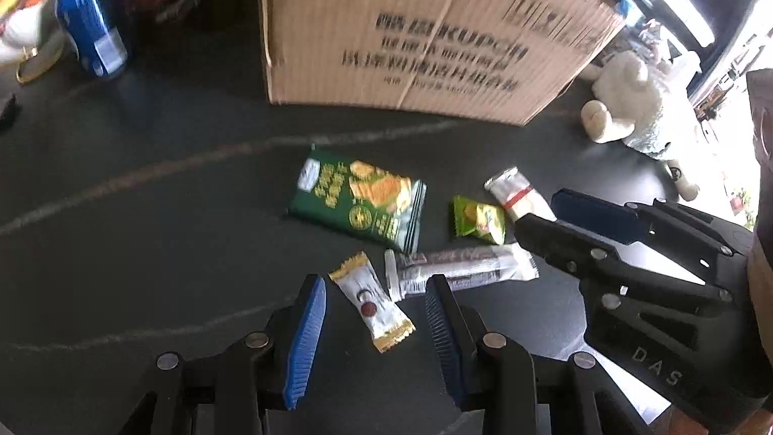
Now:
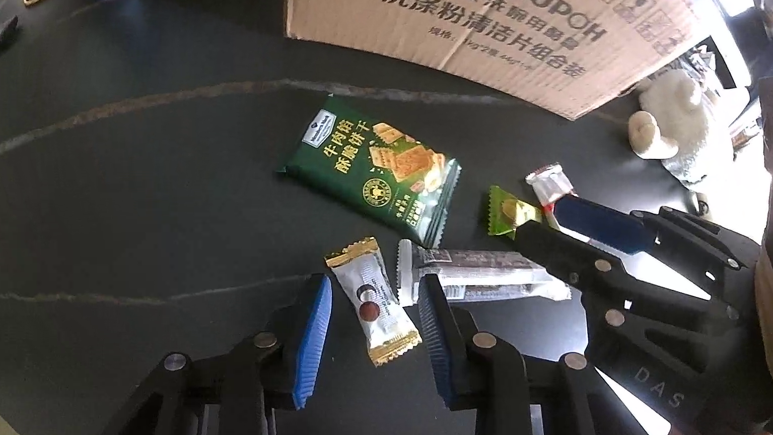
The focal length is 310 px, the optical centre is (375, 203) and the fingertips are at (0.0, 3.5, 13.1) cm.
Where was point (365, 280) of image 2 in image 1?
[361, 286]
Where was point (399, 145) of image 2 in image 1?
[372, 177]
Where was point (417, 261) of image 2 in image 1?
[400, 265]
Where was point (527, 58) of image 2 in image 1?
[467, 85]
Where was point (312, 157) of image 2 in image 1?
[306, 198]
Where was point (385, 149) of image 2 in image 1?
[362, 183]
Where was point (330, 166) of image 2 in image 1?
[321, 203]
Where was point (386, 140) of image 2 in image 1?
[361, 175]
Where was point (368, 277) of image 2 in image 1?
[363, 283]
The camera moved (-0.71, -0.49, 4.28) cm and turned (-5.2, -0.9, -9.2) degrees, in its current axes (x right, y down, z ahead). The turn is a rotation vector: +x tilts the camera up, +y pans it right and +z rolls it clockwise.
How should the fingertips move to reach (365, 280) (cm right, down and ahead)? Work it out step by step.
Match in image 1: (361, 286)
Lens distortion: small
With the camera's turn undone = (361, 286) rotated by (5.2, 0.9, 9.2) degrees = (355, 254)
Shift in y = 254 - 280 = -26 px
Pixels from centre = 254 - 203 = 51 px
Depth = (focal length · move down - pixels from centre · move ahead) / shift = (310 · (-0.49) - 51 · 4.28) / (-26) = (-151.9 - 218.28) / (-26) = -370.18 / (-26) = 14.2 cm
Right of the camera = (x - centre x) · depth / focal length = (365 - 375) · 14.2 / 310 = -0.5 cm
Down from the camera = (y - centre y) · depth / focal length = (280 - 203) · 14.2 / 310 = 3.5 cm
Offset = (right, down, depth) - fingertips = (-0.5, 3.5, 14.2) - (0.0, 3.5, 13.1) = (-0.5, 0.0, 1.1) cm
Between the fingers? maybe
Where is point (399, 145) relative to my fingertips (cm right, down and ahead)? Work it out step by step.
Match in image 1: (372, 177)
Lens distortion: small
With the camera's turn undone = (372, 177) rotated by (5.2, 0.9, 9.2) degrees = (383, 149)
Shift in x = 383 - 399 = -16 px
Pixels from centre = 383 - 375 = 8 px
Depth = (focal length · move right - pixels from centre · move ahead) / shift = (310 · (-0.71) - 8 · 4.28) / (-16) = (-220.1 - 34.24) / (-16) = -254.34 / (-16) = 15.9 cm
Right of the camera = (x - centre x) · depth / focal length = (399 - 375) · 15.9 / 310 = 1.2 cm
Down from the camera = (y - centre y) · depth / focal length = (145 - 203) · 15.9 / 310 = -3.0 cm
Offset = (right, down, depth) - fingertips = (1.2, -3.0, 15.9) - (0.0, 3.5, 13.1) = (1.2, -6.5, 2.8) cm
Between the fingers? no
